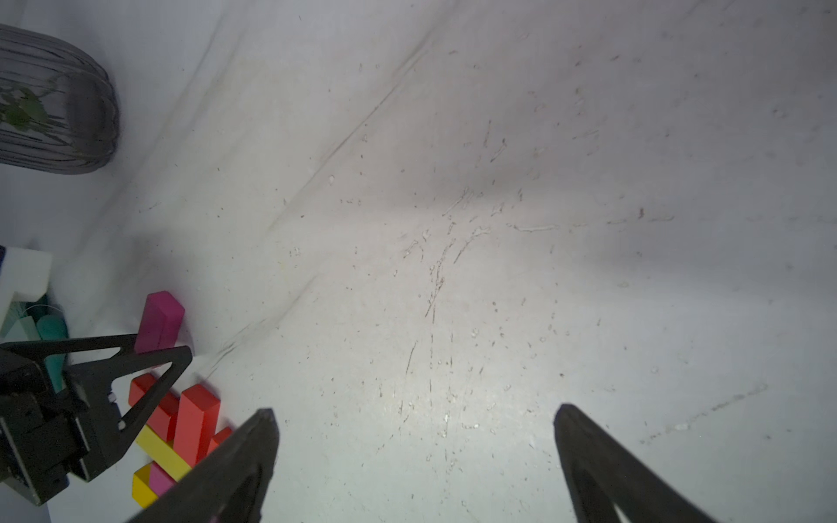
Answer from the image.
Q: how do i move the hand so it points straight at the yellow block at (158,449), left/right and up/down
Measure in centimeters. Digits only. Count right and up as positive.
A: (-23.9, -18.5)
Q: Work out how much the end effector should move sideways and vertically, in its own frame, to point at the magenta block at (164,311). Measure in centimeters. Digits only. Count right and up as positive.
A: (-21.4, -6.3)
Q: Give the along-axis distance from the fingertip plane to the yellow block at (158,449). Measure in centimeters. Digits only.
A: 10.5
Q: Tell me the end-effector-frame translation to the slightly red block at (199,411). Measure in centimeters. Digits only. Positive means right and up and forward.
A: (-17.9, -12.8, 10.0)
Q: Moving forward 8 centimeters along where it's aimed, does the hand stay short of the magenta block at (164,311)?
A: yep
